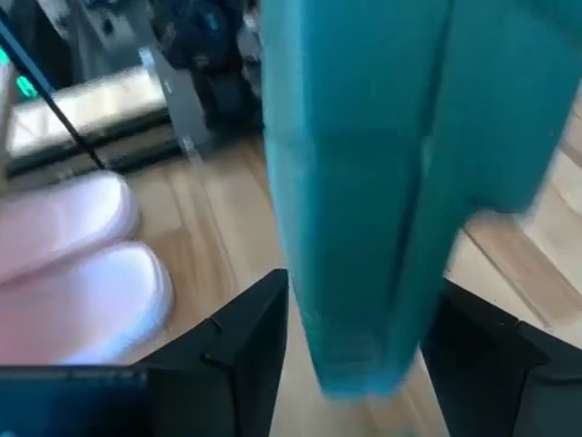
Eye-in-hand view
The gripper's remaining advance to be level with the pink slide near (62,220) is 213 mm.
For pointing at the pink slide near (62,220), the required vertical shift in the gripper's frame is down.
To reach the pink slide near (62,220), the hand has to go left.
